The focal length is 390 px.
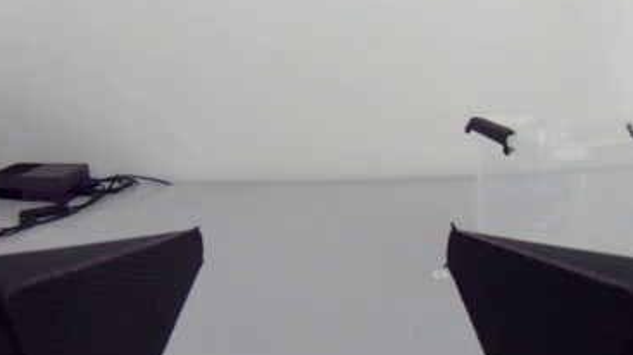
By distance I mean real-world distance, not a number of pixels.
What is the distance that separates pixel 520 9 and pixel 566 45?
0.149m

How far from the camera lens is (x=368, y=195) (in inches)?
28.95

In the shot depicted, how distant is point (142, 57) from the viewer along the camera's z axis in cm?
74.1

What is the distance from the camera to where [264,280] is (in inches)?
17.96

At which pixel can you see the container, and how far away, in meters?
[585, 154], 0.306 meters

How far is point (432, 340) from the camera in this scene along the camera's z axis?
338 mm

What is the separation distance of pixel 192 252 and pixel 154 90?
75.9 cm

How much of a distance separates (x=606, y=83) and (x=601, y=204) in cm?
62.9

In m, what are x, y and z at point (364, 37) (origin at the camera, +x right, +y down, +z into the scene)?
(0.095, -0.275, 0.730)

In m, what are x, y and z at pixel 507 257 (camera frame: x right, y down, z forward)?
(0.040, 0.018, 0.075)

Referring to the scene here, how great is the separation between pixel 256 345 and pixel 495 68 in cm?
70.8

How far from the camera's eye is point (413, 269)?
46.9 centimetres

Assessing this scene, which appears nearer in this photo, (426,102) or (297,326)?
(297,326)

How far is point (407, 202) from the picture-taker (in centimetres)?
69.0

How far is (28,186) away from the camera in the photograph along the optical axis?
2.193 ft

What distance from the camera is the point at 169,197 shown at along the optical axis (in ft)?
2.434

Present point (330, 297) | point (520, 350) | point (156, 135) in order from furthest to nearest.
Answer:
1. point (156, 135)
2. point (330, 297)
3. point (520, 350)

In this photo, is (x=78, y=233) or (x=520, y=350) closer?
(x=520, y=350)
